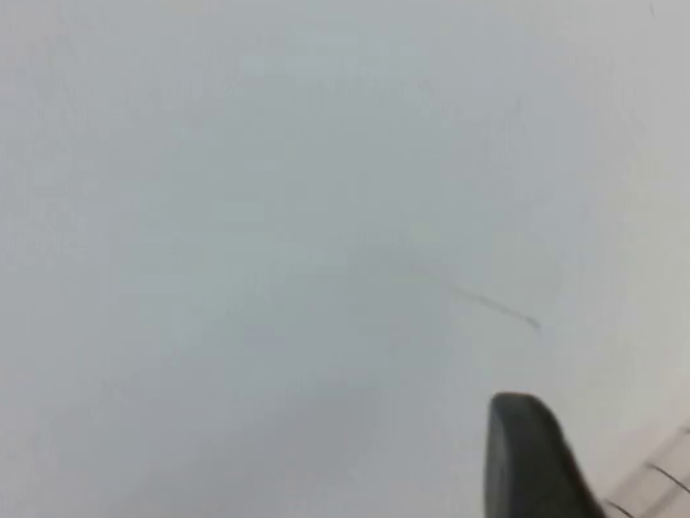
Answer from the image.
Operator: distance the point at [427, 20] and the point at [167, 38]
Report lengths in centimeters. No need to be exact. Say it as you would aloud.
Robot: eleven centimetres
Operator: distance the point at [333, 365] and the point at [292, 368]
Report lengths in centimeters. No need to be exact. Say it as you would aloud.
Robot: two centimetres
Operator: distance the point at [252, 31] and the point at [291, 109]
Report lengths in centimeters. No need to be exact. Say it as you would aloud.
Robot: three centimetres
